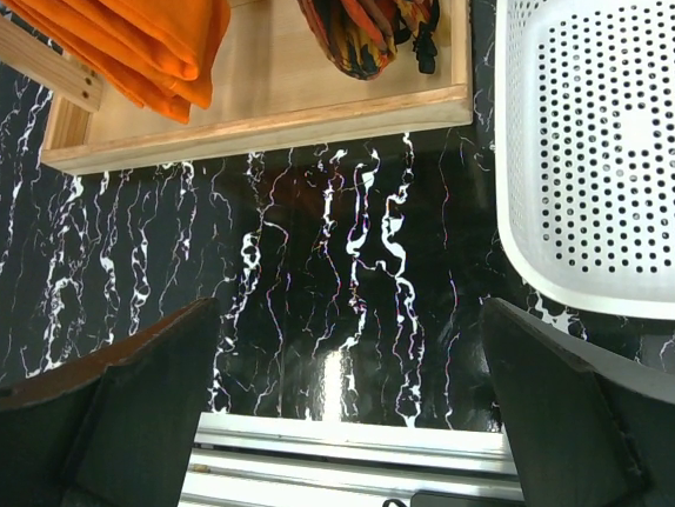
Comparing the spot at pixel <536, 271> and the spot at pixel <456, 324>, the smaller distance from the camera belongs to the spot at pixel <536, 271>.
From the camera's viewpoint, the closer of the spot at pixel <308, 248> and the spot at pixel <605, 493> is the spot at pixel <605, 493>.
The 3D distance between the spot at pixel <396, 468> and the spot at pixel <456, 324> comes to 146 millimetres.
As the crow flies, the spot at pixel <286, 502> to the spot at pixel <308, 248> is 257 millimetres.
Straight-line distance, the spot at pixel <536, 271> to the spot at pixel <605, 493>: 283 millimetres.
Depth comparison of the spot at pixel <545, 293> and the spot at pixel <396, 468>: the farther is the spot at pixel <396, 468>.
